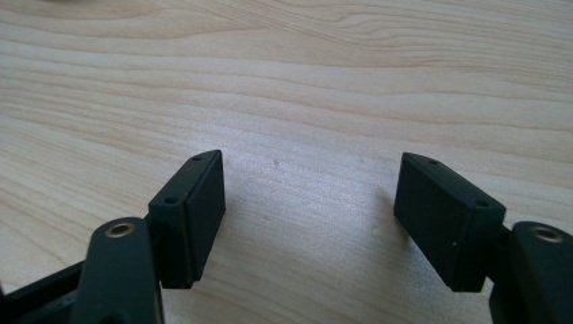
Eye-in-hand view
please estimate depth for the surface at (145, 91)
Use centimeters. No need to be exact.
13 centimetres
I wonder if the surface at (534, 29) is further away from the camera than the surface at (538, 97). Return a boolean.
True
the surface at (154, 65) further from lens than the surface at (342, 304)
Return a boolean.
True
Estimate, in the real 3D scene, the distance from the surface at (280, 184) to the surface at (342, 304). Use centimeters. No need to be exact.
5 centimetres
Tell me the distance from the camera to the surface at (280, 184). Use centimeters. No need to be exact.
11 centimetres
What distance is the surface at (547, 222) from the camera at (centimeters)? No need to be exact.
11 centimetres
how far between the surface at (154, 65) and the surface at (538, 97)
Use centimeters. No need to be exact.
18 centimetres
